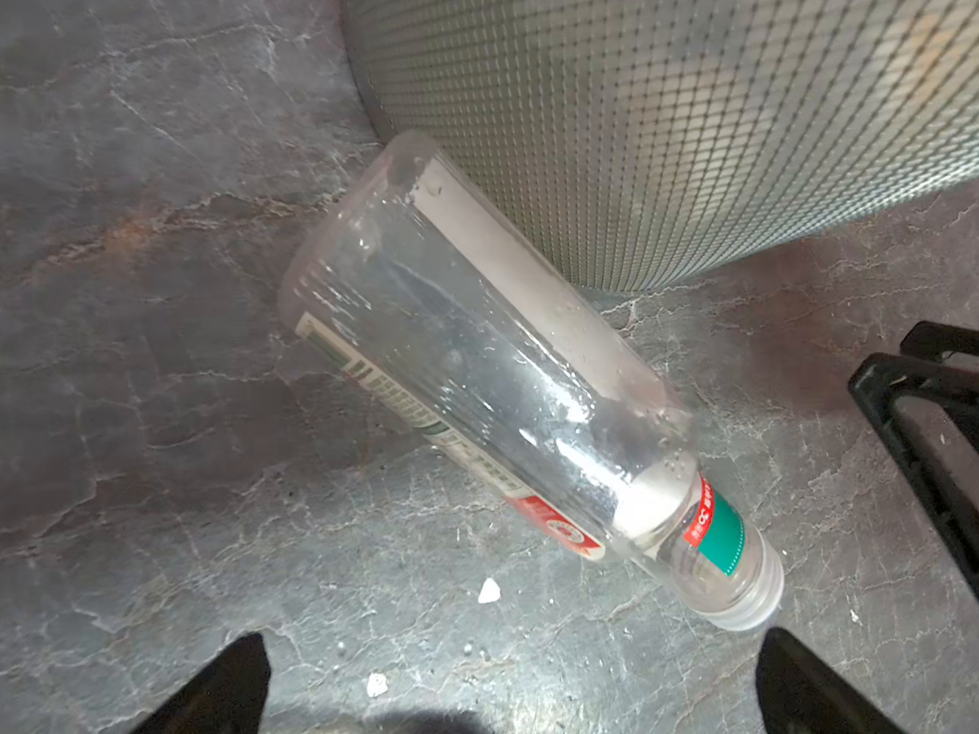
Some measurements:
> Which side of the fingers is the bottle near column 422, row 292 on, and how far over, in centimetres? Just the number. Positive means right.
-2.2
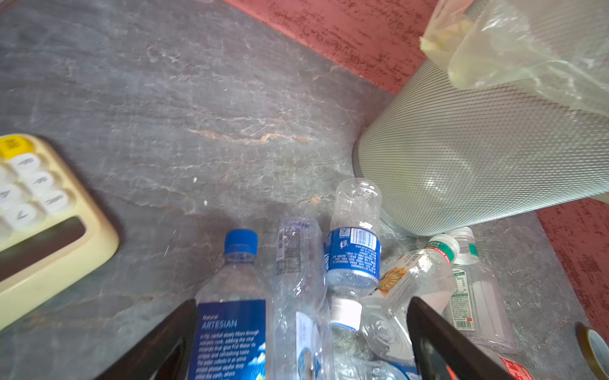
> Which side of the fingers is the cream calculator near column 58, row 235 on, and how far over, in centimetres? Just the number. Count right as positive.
-18.5
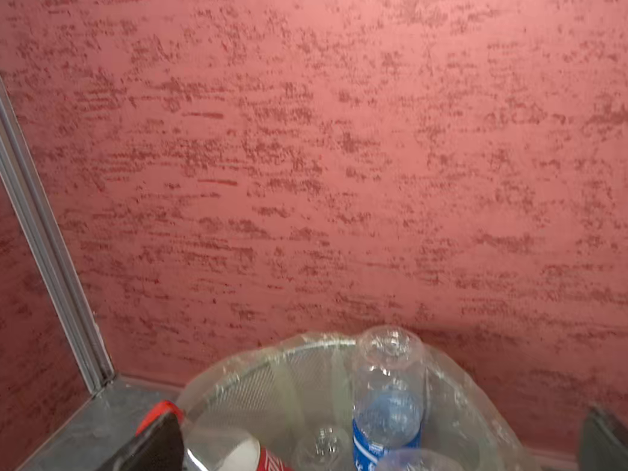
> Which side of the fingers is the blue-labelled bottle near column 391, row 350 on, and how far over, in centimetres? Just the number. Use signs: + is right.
+2.0
